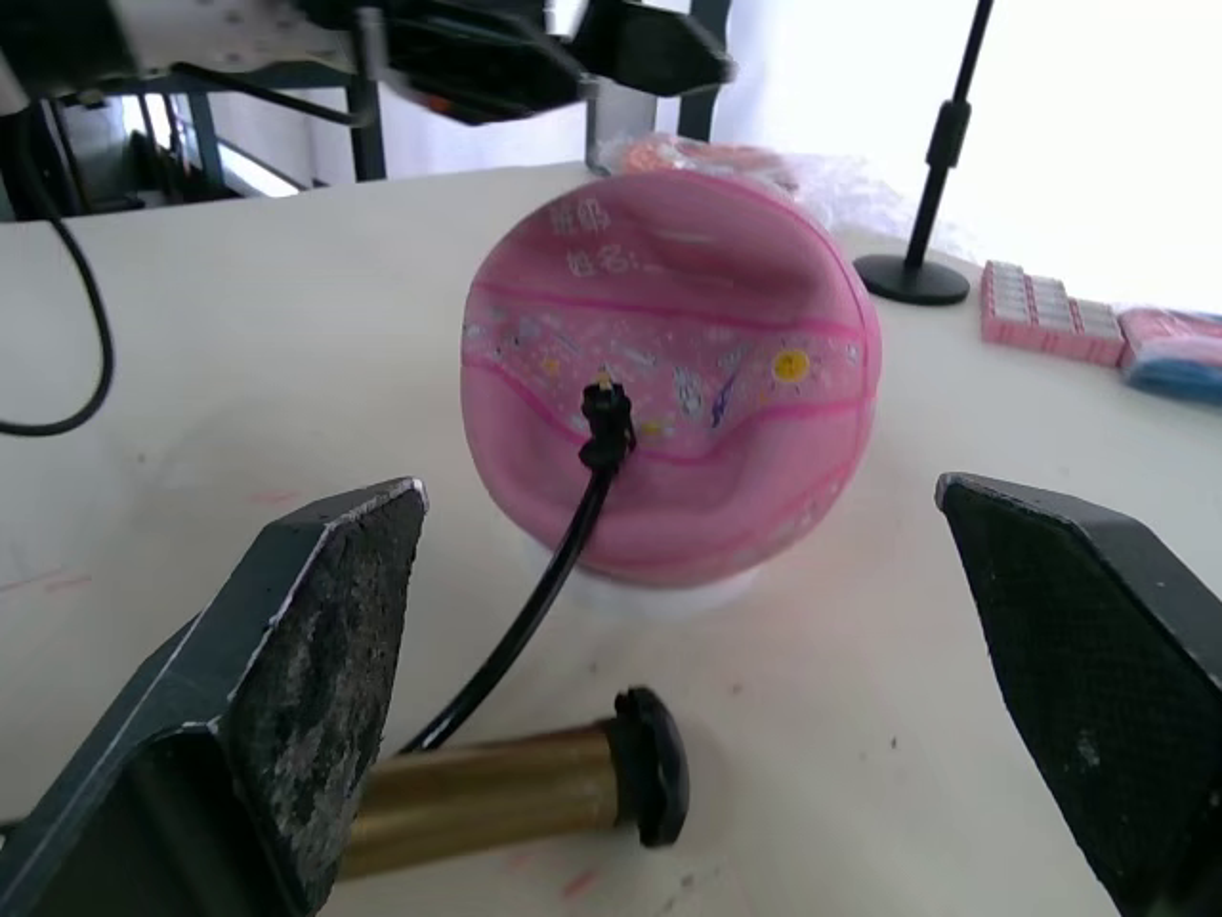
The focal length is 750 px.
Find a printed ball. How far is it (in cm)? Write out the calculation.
Pixel: (690, 287)
Edge pixels: (463, 379), (877, 379)
Apparent size = 877 − 463 = 414 px
Physical size ≈ 16.4 cm
Depth = focal length × physical size / apparent size = 750 × 16.4 / 414 = 29.7 cm
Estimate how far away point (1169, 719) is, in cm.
6.2
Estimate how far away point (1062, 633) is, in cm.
7.6
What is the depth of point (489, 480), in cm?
28.8
